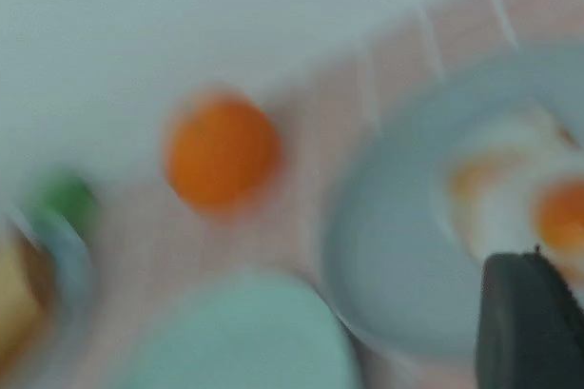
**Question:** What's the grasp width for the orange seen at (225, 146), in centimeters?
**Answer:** 7.4 cm.

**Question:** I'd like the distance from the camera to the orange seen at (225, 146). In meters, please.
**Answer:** 0.525 m.

